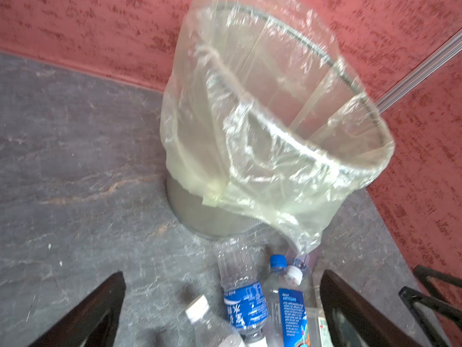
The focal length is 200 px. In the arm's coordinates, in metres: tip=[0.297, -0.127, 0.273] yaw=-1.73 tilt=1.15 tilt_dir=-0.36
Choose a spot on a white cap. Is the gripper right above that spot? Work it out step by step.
White cap: pixel (198, 308)
Going straight down, the gripper lands at: (148, 314)
Error right in the picture ≈ 0.060 m
Error up in the picture ≈ 0.005 m
Picture right, in the arm's axes = (cos(yaw), sin(yaw)) = (cos(-1.73), sin(-1.73)) = (-0.159, -0.987)
Picture up, in the arm's axes = (-sin(yaw), cos(yaw)) = (0.987, -0.159)
Move = error right × picture right + error up × picture up = 0.060 × (-0.159, -0.987) + 0.005 × (0.987, -0.159) = (-0.005, -0.060) m
New position = tip + move = (0.297, -0.127) + (-0.005, -0.060) = (0.292, -0.187) m
Length of the move = √((-0.005)² + (-0.060)²) = 0.060 m
Lined up (within 0.02 m)? 0.060 ≥ 0.02, so no
